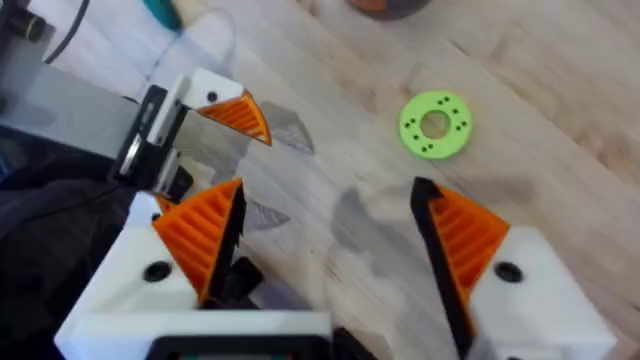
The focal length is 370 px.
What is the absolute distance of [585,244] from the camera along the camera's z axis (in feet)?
1.478

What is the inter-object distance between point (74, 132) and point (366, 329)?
0.414 meters

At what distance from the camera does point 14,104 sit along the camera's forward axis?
0.874ft

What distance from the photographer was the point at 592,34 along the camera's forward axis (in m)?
0.442

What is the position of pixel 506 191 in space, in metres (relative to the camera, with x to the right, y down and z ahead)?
(0.232, 0.022, 0.466)

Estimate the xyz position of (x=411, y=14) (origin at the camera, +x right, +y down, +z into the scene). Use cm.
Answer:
(11.5, -21.1, 48.1)

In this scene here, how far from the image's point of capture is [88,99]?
0.303 metres

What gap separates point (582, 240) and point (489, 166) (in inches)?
5.61

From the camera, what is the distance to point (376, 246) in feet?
1.634

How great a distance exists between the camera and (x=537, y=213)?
0.460 metres

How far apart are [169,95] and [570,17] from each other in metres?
0.473

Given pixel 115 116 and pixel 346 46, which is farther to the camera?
pixel 346 46

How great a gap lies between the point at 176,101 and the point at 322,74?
22.2cm

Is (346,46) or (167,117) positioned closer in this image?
(167,117)

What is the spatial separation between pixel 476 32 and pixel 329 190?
0.919ft

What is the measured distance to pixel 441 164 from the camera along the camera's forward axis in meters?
0.480

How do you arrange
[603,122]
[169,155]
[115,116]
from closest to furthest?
[115,116] → [169,155] → [603,122]

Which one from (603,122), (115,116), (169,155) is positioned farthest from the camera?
(603,122)

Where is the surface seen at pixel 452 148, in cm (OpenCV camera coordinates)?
(16.0, -3.3, 45.8)

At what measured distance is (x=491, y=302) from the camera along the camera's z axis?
111mm

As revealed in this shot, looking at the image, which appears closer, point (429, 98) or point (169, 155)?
point (169, 155)

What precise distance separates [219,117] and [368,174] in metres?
0.222

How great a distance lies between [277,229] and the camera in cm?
52.3
